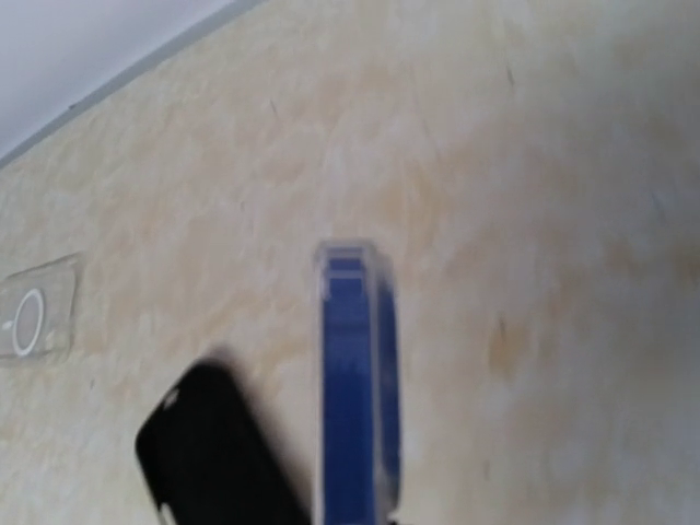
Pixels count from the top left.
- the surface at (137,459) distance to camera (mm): 295
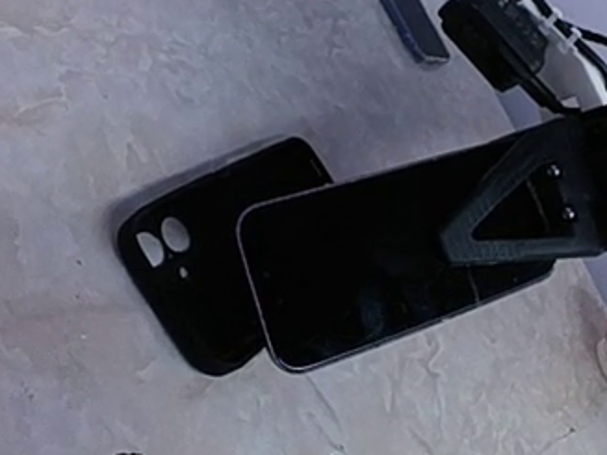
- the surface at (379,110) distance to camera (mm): 480
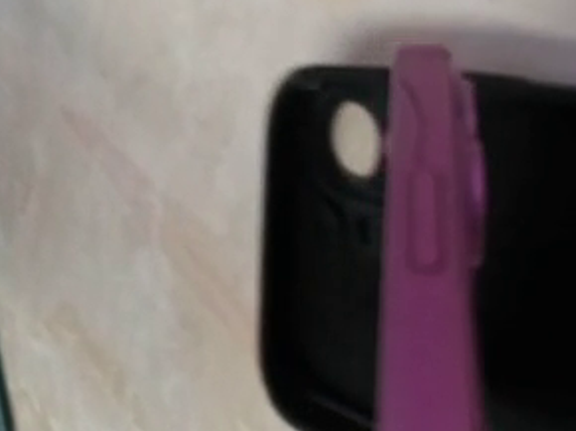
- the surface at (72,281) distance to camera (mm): 318
